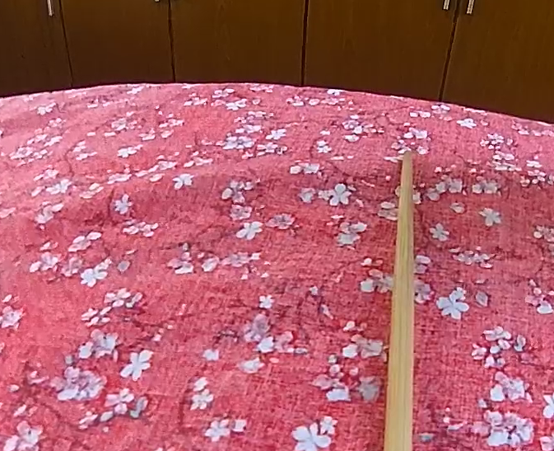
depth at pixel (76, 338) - 16.0 centimeters
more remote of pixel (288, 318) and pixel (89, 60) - pixel (89, 60)
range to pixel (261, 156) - 24.4 centimeters
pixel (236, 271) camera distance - 18.0 centimeters
